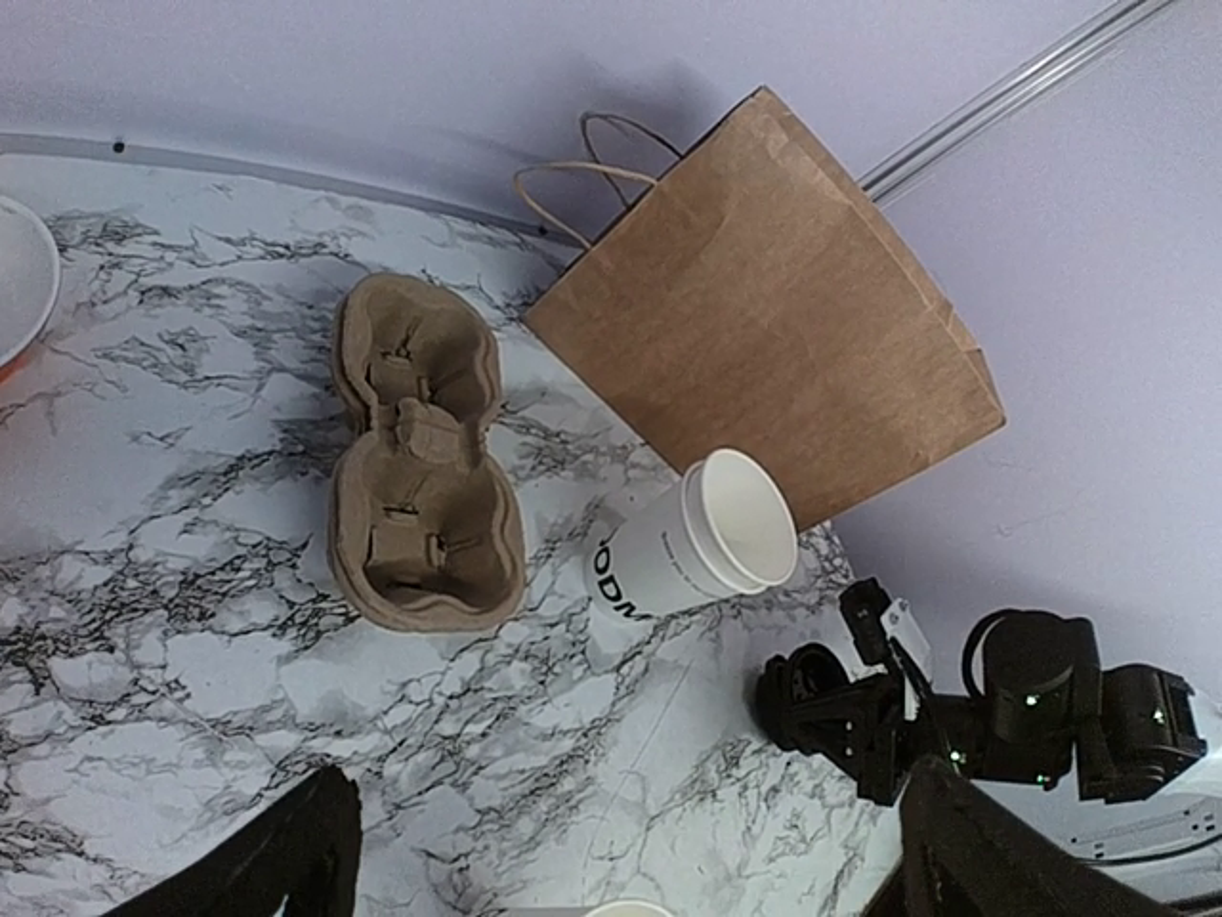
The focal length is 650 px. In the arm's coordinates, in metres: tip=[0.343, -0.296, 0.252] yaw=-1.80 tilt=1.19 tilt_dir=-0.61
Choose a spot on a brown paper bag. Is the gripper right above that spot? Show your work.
Brown paper bag: pixel (753, 314)
Spot straight below the gripper: (278, 813)
Offset right in the picture ≈ 0.206 m
Offset up in the picture ≈ 0.344 m
Picture right, in the arm's axes = (cos(yaw), sin(yaw)) = (cos(-1.80), sin(-1.80)) = (-0.227, -0.974)
Picture up, in the arm's axes = (-sin(yaw), cos(yaw)) = (0.974, -0.227)
Move = offset right * picture right + offset up * picture up = 0.206 * (-0.227, -0.974) + 0.344 * (0.974, -0.227) = (0.288, -0.279) m
Goal = tip + move = (0.343, -0.296) + (0.288, -0.279) = (0.631, -0.575) m
Distance to move = sqrt(0.288^2 + (-0.279)^2) = 0.401 m
Lined up (within 0.02 m)? 0.401 >= 0.02, so no
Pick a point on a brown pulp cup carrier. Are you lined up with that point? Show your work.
Brown pulp cup carrier: pixel (426, 553)
Spot straight below the gripper: (278, 813)
Offset right in the picture ≈ 0.054 m
Offset up in the picture ≈ 0.154 m
Picture right, in the arm's axes = (cos(yaw), sin(yaw)) = (cos(-1.80), sin(-1.80)) = (-0.227, -0.974)
Picture up, in the arm's axes = (-sin(yaw), cos(yaw)) = (0.974, -0.227)
Move = offset right * picture right + offset up * picture up = 0.054 * (-0.227, -0.974) + 0.154 * (0.974, -0.227) = (0.138, -0.088) m
Goal = tip + move = (0.343, -0.296) + (0.138, -0.088) = (0.481, -0.384) m
Distance to move = sqrt(0.138^2 + (-0.088)^2) = 0.164 m
Lined up (within 0.02 m)? 0.164 >= 0.02, so no
